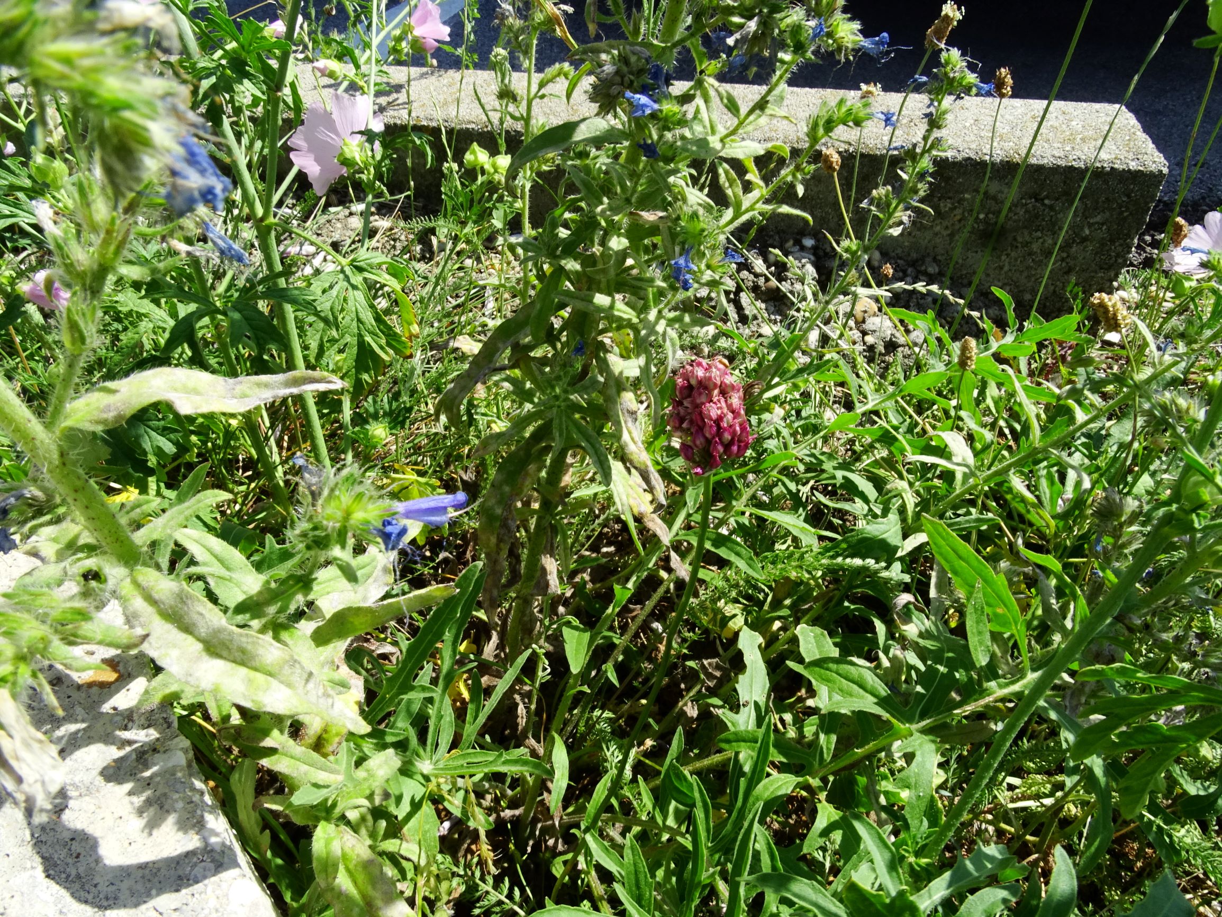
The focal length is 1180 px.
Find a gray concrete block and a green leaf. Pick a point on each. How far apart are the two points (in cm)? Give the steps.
Gray concrete block: at (947, 196), depth ≈ 98.5 cm
Green leaf: at (187, 394), depth ≈ 41.2 cm
Gap across the image ≈ 47.3 cm
Depth gap = 98.5 − 41.2 = 57.3 cm
Total distance = √(gap across the image² + depth gap²) = √(47.3² + 57.3²) = 74.3 cm
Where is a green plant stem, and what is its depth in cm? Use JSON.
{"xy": [667, 650], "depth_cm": 59.2}
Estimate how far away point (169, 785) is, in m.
0.462
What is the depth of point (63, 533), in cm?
41.5
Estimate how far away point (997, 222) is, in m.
0.970
